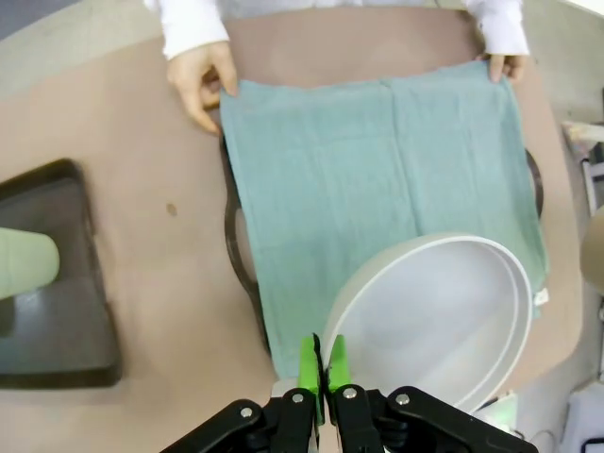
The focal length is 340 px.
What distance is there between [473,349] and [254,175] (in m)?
0.29

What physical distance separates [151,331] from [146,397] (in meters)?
0.09

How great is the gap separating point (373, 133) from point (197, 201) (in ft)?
0.74

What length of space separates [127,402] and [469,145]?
56.2cm

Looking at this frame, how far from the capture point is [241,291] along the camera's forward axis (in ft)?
1.26

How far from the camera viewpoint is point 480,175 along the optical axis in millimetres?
426

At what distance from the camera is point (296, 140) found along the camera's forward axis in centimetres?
39.0

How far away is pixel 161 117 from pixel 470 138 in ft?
1.32

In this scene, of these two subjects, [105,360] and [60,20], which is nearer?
[105,360]

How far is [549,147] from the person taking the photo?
0.47m

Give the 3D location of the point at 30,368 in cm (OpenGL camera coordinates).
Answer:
(-34.0, -17.3, -31.9)

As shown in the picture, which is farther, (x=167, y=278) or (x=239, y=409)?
(x=167, y=278)

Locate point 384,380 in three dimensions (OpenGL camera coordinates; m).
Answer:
(0.047, -0.078, -0.167)

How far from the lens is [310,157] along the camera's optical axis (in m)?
0.39

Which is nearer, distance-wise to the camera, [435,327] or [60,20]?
[435,327]

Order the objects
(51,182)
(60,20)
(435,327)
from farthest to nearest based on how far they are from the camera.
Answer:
(60,20) → (51,182) → (435,327)

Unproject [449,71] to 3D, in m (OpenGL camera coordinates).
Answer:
(0.220, 0.233, -0.421)

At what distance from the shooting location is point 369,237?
1.323 ft

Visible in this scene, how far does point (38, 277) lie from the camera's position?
0.31 m

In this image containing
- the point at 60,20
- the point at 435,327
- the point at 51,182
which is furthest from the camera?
the point at 60,20

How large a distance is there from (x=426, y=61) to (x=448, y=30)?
97 millimetres

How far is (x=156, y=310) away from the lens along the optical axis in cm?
36.7

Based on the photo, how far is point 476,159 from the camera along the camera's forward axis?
424 millimetres
